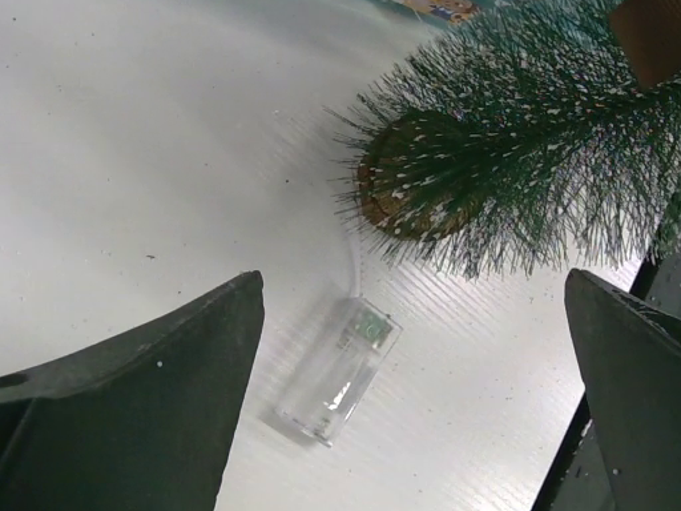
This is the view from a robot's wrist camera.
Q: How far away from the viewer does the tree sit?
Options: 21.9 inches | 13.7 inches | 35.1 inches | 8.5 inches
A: 8.5 inches
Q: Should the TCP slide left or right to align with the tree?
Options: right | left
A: right
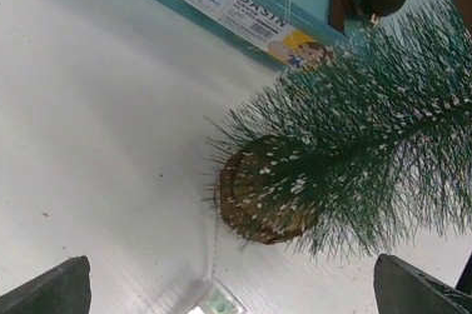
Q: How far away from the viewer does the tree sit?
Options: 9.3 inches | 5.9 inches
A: 9.3 inches
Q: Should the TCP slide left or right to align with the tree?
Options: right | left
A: right
